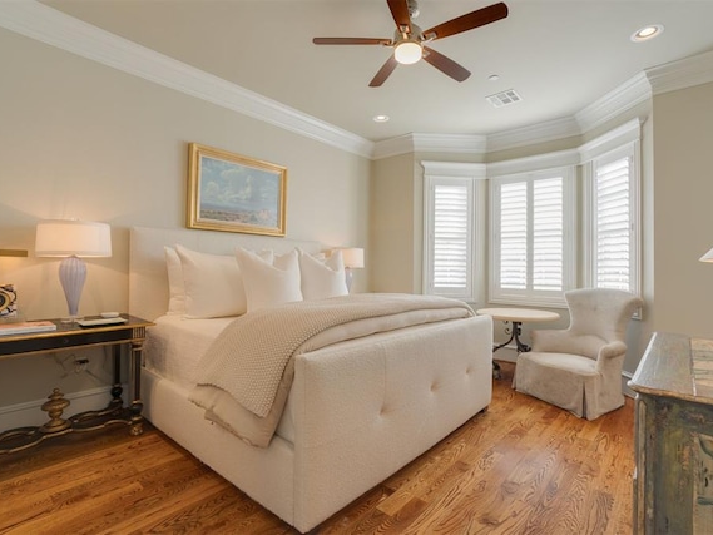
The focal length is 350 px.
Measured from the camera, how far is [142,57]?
9.03 feet

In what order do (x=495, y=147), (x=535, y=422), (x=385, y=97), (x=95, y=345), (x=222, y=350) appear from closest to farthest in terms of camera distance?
1. (x=222, y=350)
2. (x=95, y=345)
3. (x=535, y=422)
4. (x=385, y=97)
5. (x=495, y=147)

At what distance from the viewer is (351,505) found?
1.60 metres

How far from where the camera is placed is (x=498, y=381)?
11.3ft

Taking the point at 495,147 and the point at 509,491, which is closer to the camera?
the point at 509,491

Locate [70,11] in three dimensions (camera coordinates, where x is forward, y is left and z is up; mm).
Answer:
(2357, 1899, 1703)

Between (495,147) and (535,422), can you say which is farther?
(495,147)

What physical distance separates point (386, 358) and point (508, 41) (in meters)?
2.47

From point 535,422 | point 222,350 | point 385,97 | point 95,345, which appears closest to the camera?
point 222,350

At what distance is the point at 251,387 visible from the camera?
4.62 feet

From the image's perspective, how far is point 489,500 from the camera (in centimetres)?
164

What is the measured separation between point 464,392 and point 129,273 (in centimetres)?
262

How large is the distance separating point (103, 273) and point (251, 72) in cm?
203

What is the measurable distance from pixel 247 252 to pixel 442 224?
8.85 feet

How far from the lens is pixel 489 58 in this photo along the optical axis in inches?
108

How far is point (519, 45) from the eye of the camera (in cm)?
256

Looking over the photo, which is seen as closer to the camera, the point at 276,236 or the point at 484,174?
the point at 276,236

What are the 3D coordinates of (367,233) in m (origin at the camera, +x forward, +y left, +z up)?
(4.82, -0.16, 0.47)

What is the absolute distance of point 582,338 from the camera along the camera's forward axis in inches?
121

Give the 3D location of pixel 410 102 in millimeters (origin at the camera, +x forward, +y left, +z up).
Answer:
(3501, -552, 1678)

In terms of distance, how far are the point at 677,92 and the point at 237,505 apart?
166 inches

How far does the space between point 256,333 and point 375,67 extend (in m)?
2.46

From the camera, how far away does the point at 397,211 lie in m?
4.58
